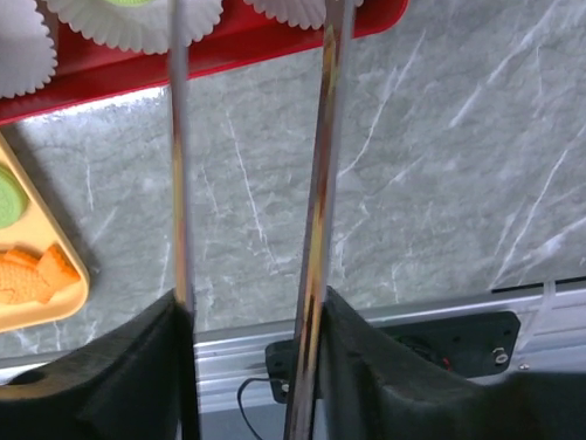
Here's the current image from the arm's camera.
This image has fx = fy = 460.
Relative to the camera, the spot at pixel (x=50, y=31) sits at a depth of 20.5cm.
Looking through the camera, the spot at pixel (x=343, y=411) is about 9.4cm away.
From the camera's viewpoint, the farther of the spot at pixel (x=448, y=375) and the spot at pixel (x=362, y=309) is the spot at pixel (x=362, y=309).
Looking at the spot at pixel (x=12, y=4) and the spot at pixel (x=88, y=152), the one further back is the spot at pixel (x=88, y=152).
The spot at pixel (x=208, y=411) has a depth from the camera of 39.9cm.
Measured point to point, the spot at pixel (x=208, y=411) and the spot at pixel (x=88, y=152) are 25.7cm apart.
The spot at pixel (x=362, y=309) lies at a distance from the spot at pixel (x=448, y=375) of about 27.1cm.
